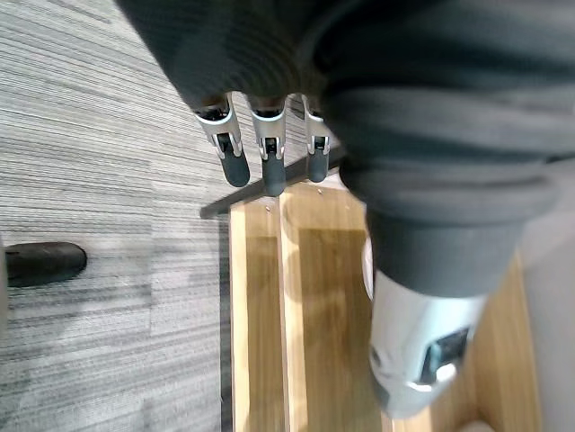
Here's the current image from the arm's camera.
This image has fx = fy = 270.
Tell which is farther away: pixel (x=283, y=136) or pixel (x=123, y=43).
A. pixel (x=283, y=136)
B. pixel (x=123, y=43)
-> B
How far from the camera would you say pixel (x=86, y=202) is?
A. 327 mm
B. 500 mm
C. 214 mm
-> B
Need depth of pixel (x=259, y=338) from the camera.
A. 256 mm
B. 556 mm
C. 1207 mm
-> B
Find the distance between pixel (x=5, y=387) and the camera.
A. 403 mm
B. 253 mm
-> A
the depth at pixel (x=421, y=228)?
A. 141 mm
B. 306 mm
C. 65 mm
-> C
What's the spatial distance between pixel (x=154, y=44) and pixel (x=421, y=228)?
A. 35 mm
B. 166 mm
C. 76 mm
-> C
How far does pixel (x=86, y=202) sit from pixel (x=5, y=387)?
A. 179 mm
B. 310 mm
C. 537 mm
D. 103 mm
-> B
